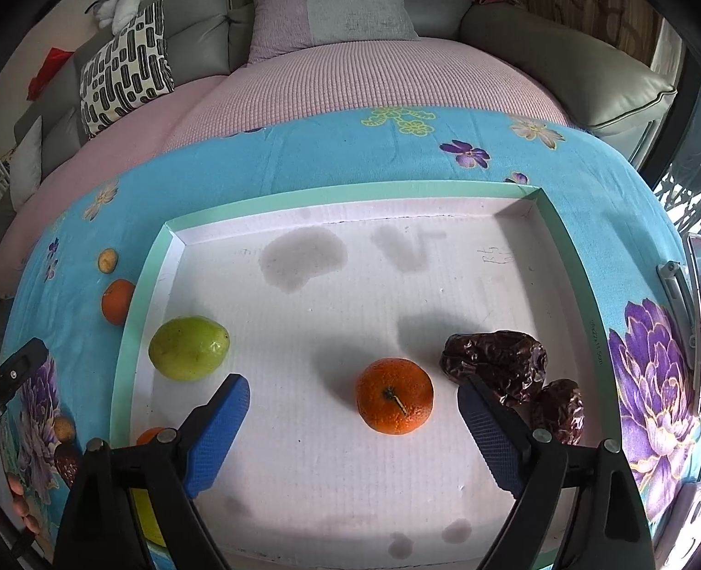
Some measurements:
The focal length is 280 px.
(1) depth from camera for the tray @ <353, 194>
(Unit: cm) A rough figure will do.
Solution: Approximately 18 cm.
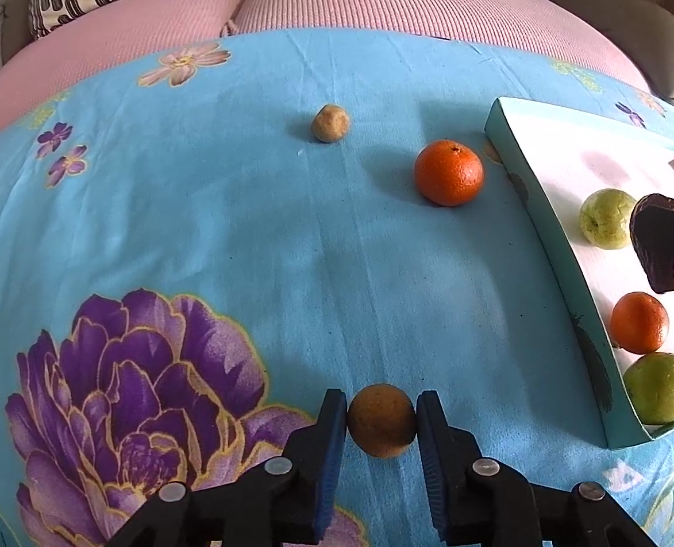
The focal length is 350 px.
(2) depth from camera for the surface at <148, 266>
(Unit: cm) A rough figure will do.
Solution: Approximately 17 cm.
